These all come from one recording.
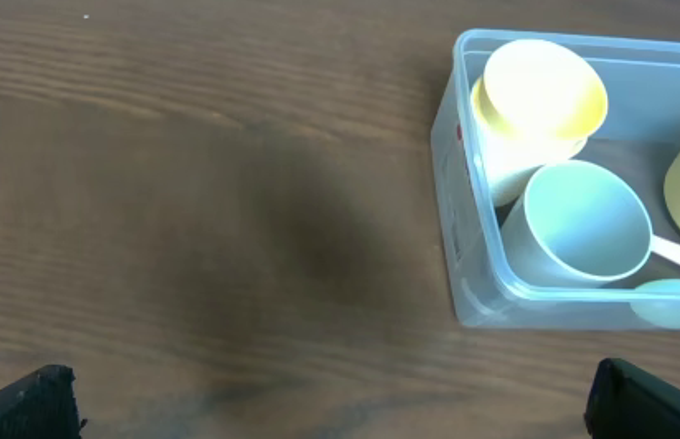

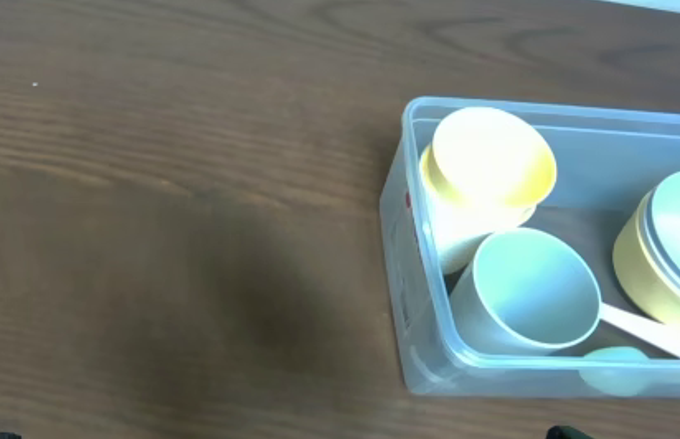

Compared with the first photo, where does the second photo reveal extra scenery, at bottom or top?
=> top
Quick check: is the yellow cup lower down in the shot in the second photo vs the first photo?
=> yes
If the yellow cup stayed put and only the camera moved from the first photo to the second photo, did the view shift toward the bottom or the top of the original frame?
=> the top
